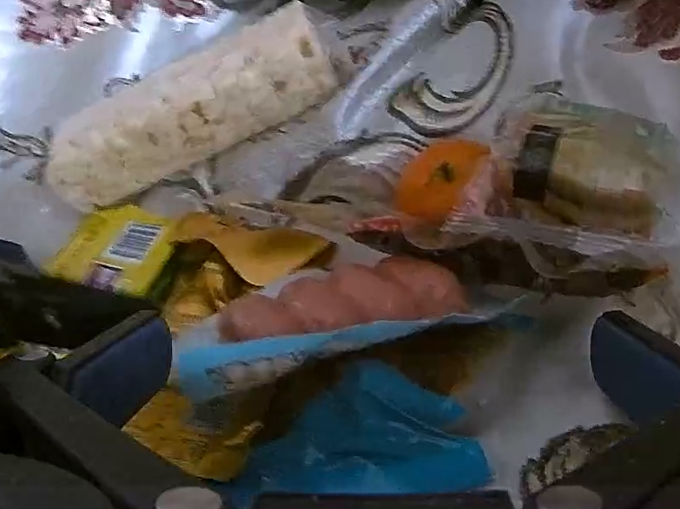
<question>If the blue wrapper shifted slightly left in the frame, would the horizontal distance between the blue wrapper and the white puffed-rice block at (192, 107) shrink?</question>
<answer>yes</answer>
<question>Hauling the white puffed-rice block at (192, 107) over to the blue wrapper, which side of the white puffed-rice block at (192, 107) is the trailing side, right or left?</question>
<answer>left</answer>
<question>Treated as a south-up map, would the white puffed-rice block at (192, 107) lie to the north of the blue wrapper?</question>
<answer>no</answer>
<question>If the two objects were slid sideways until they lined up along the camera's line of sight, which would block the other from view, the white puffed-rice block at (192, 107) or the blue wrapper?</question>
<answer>the blue wrapper</answer>
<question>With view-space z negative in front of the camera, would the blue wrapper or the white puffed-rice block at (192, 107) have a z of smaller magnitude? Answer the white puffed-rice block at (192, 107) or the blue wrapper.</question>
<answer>the blue wrapper</answer>
